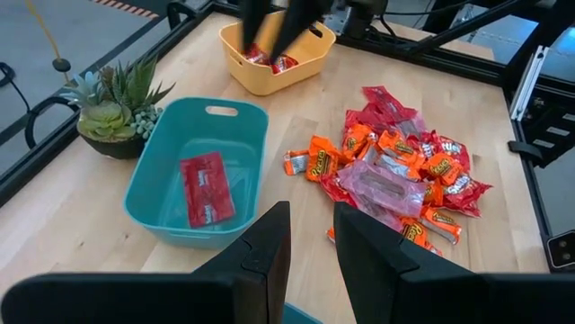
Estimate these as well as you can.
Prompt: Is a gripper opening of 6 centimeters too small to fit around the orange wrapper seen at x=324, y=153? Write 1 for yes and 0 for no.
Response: 0

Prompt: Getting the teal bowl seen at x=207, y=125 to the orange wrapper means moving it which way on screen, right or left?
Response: right

